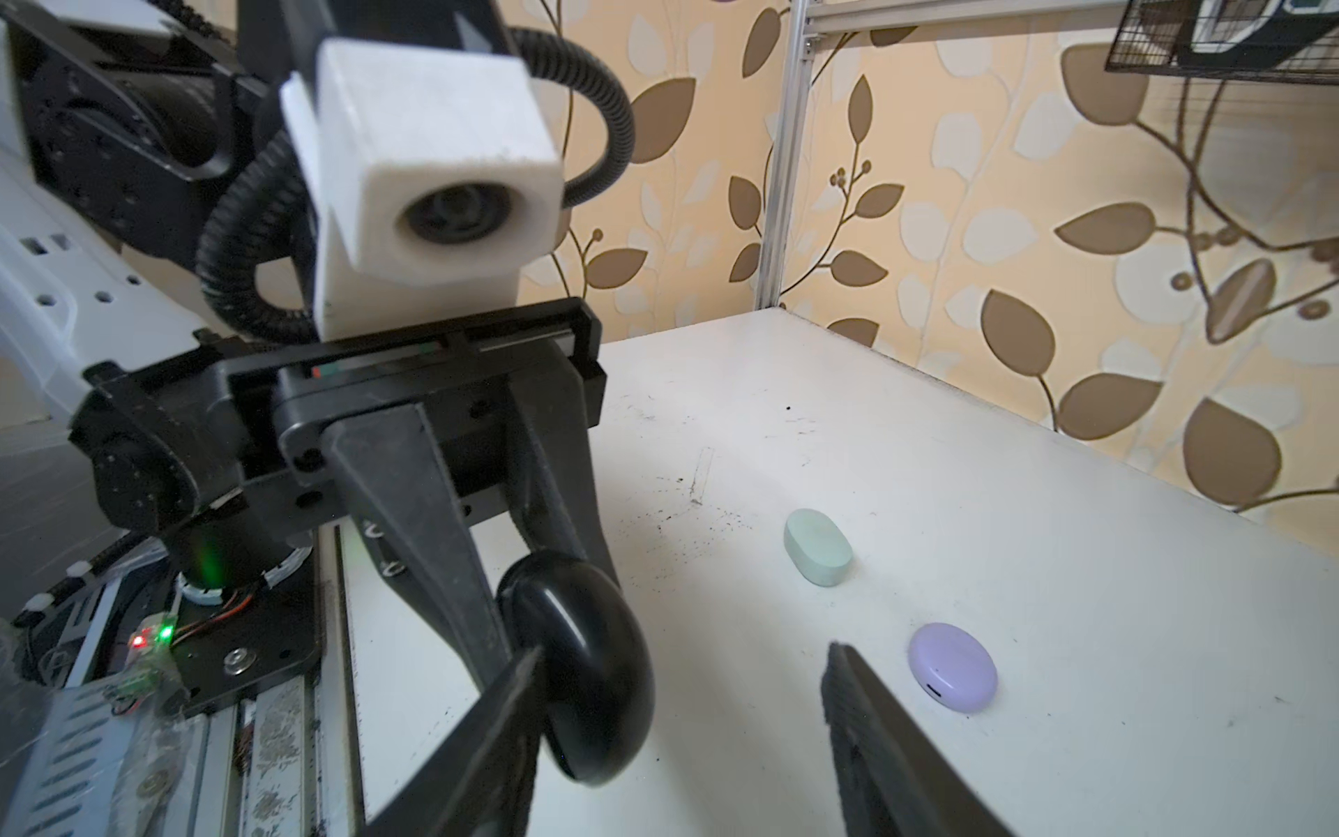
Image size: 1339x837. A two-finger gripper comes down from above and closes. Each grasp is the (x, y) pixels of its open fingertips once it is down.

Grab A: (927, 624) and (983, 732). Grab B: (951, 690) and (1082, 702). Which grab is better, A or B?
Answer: A

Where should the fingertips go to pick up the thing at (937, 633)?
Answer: [[894, 634], [1008, 717]]

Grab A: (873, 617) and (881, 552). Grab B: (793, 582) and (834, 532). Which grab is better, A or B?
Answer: B

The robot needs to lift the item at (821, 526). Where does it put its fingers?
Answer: [[766, 562], [856, 545]]

